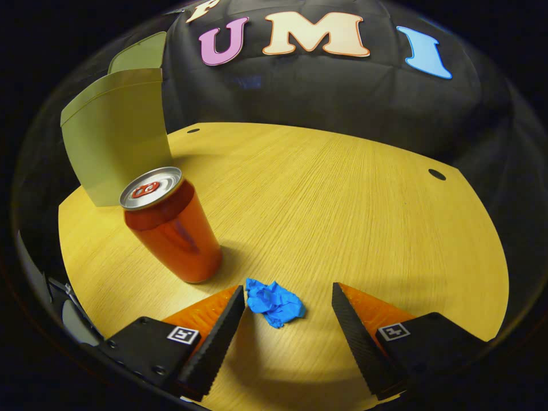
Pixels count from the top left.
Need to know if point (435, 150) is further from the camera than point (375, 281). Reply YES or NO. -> YES.
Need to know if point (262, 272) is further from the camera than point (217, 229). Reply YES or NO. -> NO.
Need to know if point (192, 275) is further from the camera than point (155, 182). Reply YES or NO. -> YES.
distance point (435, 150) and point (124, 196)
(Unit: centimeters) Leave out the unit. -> 77.2
